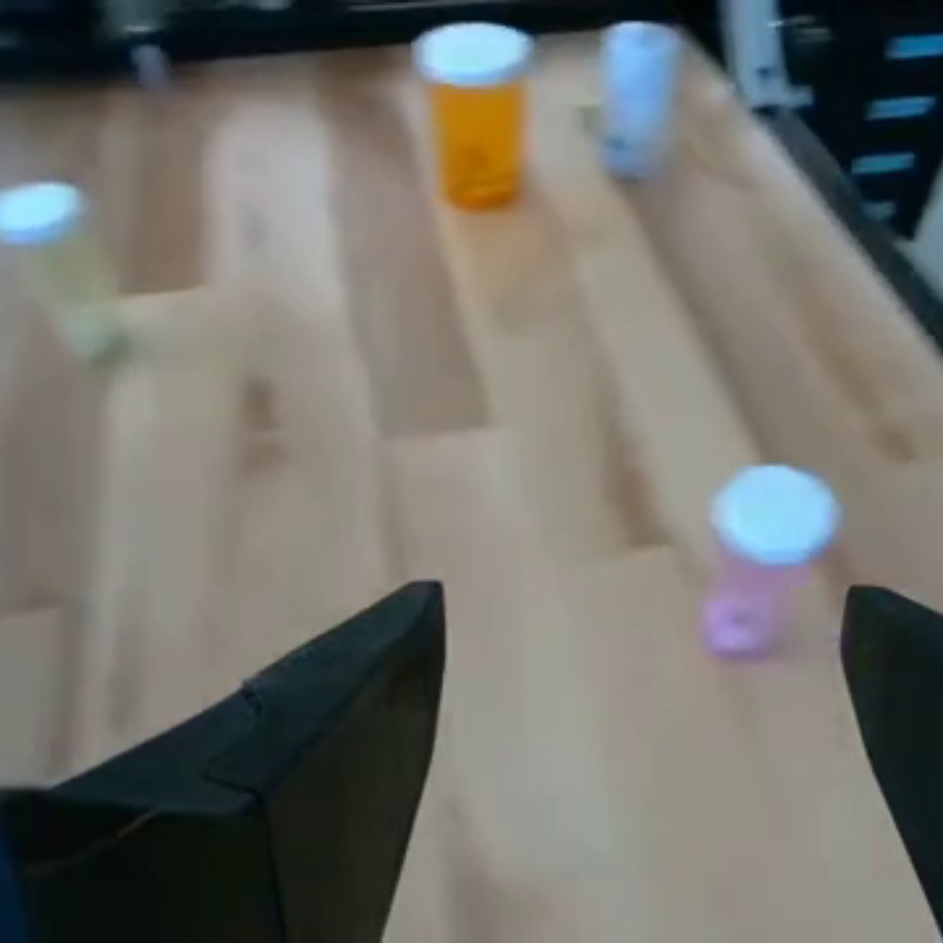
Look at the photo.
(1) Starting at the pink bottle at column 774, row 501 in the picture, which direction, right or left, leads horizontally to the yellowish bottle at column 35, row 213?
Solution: Left
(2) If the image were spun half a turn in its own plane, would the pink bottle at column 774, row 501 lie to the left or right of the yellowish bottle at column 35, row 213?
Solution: Left
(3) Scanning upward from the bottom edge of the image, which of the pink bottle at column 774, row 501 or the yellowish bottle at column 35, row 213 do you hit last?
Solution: The yellowish bottle
